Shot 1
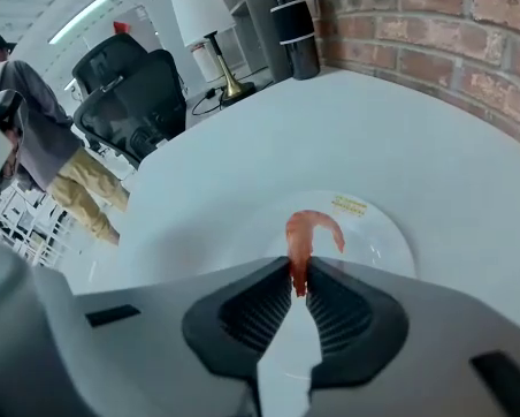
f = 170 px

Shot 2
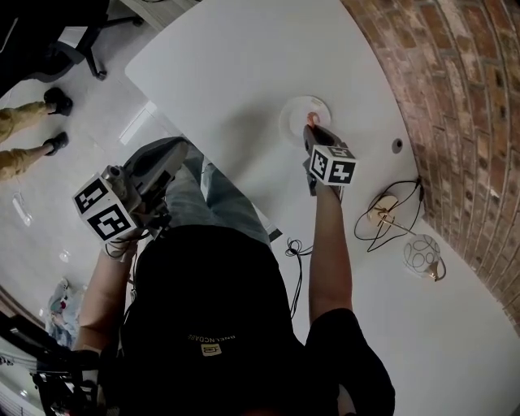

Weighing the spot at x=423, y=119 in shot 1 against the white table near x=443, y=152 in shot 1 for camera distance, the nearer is the white table near x=443, y=152 in shot 1.
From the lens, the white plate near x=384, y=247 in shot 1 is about 12.1 cm away.
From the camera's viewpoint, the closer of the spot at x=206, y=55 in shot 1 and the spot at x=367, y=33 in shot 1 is the spot at x=367, y=33 in shot 1.
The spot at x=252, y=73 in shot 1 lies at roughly 59.0 cm from the camera.
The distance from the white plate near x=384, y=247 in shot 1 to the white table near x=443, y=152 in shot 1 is 14.4 cm.
